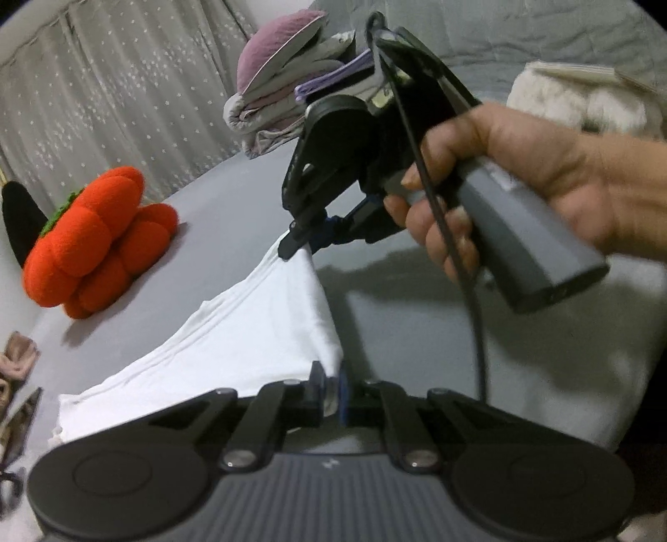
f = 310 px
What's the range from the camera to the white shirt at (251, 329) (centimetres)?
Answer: About 24.8 cm
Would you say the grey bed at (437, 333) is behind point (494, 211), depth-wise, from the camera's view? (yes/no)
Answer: Yes
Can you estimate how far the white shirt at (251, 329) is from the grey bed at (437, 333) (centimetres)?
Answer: About 14.5 cm
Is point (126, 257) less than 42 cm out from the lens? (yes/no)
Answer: No
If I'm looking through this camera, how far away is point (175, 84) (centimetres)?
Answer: About 177.2 cm
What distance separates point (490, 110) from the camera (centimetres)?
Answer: About 11.3 cm
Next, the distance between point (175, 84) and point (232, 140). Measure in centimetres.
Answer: About 70.2 cm
